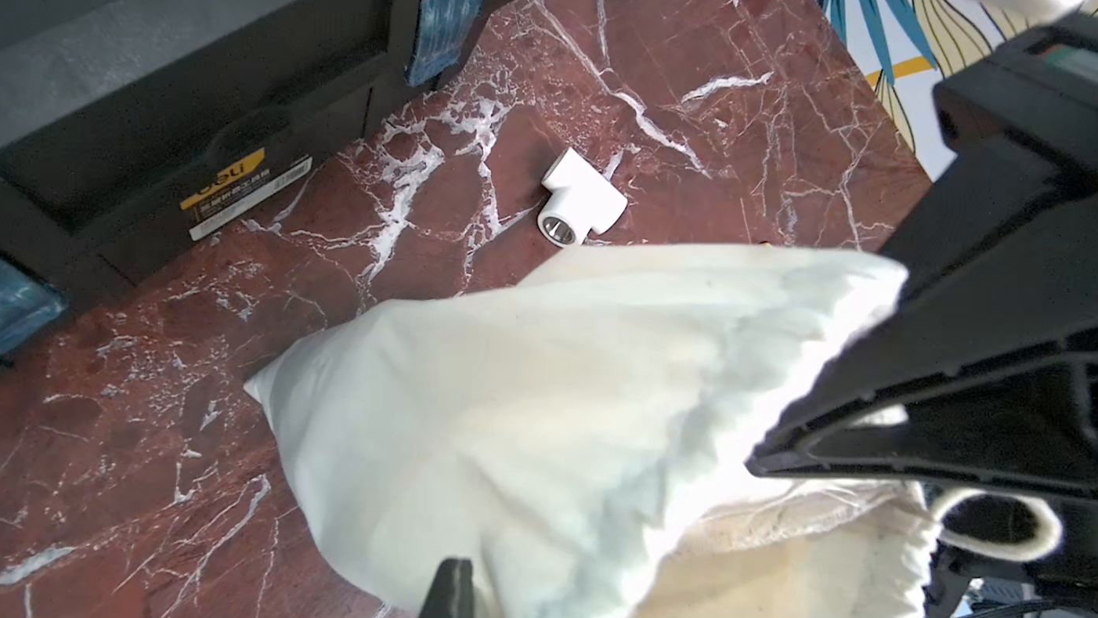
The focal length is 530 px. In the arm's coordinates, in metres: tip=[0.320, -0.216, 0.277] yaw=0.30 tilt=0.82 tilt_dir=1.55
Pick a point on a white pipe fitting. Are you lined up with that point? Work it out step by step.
White pipe fitting: at (587, 204)
Going straight down, the gripper lands at: (491, 576)
Offset right in the picture ≈ 0.152 m
Offset up in the picture ≈ 0.187 m
Picture right, in the arm's axes = (cos(yaw), sin(yaw)) = (cos(0.30), sin(0.30)) = (0.955, 0.296)
Picture up, in the arm's axes = (-sin(yaw), cos(yaw)) = (-0.296, 0.955)
Move = offset right × picture right + offset up × picture up = 0.152 × (0.955, 0.296) + 0.187 × (-0.296, 0.955) = (0.090, 0.224) m
Goal = tip + move = (0.320, -0.216) + (0.090, 0.224) = (0.410, 0.008) m
Length of the move = √(0.090² + 0.224²) = 0.241 m
Lined up (within 0.02 m)? 0.241 ≥ 0.02, so no
